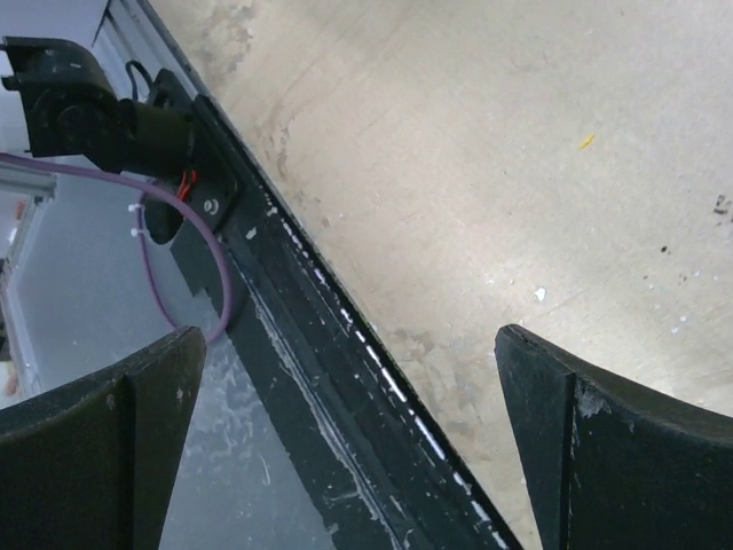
Tell me how far into the scene the spot at (214,237) sits, measured from the camera.
(1) 833 mm
(2) 427 mm
(3) 112 mm
(4) 219 mm
(2) 427 mm
please estimate depth for the spot at (138,177)
(1) 520 mm
(2) 869 mm
(1) 520 mm
Please tell me the depth of the spot at (297,222) as seen from the camera.
(1) 778 mm
(2) 386 mm
(3) 95 mm
(4) 191 mm
(2) 386 mm
What's the depth of the spot at (395,527) in this frame?
(1) 691 mm
(2) 455 mm
(3) 300 mm
(3) 300 mm
I'm wondering how far the spot at (395,527) is from the spot at (380,430).
(1) 92 mm
(2) 37 mm
(3) 145 mm
(4) 58 mm
(4) 58 mm
Guess how far the spot at (380,430) is from the lens.
(1) 552 mm
(2) 312 mm
(3) 977 mm
(2) 312 mm
How far off is the spot at (682,105) from the spot at (297,222)?
(1) 128 mm
(2) 256 mm
(2) 256 mm
How far is the spot at (214,237) located from the spot at (138,177)?
(1) 278 mm
(2) 162 mm
(3) 475 mm
(4) 813 mm
(2) 162 mm
